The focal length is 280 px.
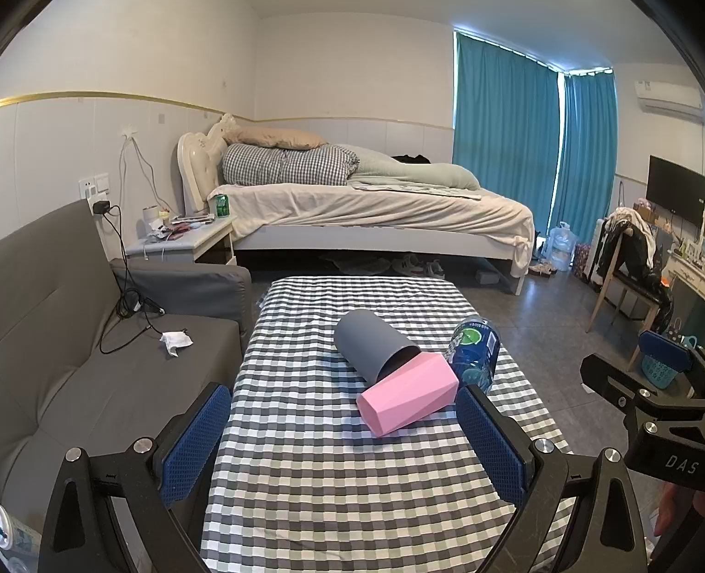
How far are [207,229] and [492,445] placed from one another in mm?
1284

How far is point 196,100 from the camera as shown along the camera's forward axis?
1.367 m

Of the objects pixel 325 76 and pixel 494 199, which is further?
pixel 325 76

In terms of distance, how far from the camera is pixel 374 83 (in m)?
2.411

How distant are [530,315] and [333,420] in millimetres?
1655

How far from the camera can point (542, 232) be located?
3120mm

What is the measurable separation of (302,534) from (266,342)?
0.917 ft

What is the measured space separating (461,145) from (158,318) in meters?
3.179

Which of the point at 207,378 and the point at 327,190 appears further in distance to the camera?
the point at 327,190

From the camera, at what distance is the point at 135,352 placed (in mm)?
616

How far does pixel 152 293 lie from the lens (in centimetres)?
79.2

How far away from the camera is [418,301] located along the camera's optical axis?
1.771 ft

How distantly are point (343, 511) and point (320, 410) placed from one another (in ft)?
0.410

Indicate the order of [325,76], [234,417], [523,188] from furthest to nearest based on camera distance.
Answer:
[523,188] → [325,76] → [234,417]

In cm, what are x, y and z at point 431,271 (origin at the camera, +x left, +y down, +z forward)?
(-50.5, -9.9, 176.5)

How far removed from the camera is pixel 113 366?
1.798 ft

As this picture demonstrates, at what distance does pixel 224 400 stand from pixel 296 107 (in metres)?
3.098

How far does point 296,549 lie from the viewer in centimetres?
15.1

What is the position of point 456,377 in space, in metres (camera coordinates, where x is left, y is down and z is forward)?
(-0.111, 0.095, 0.276)

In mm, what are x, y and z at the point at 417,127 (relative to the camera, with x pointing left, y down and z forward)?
(-699, -1689, 2618)

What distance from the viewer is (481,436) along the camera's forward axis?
0.272ft

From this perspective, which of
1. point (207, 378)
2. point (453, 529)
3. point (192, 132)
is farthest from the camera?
point (192, 132)

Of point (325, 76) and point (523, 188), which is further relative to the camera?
point (523, 188)
